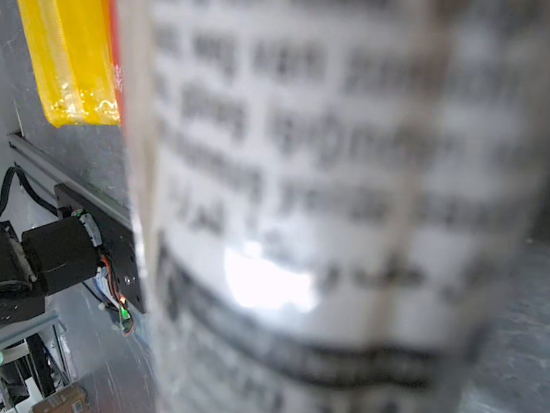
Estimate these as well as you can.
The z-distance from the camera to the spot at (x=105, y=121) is two hundred sixty-six millimetres.
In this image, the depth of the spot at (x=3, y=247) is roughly three hundred forty-eight millimetres.
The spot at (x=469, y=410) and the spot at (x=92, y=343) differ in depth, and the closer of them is the spot at (x=469, y=410).
